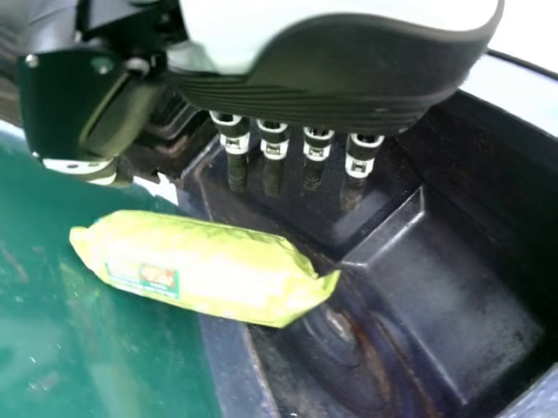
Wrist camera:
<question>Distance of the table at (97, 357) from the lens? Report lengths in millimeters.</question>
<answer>135 millimeters</answer>
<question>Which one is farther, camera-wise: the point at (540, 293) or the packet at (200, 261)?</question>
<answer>the point at (540, 293)</answer>
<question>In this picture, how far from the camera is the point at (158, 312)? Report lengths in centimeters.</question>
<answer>20 centimeters</answer>
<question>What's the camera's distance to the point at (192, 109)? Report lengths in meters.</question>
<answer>0.30 meters</answer>
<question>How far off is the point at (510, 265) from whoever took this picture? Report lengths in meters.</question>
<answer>0.34 meters</answer>
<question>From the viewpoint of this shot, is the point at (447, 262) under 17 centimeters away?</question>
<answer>no</answer>
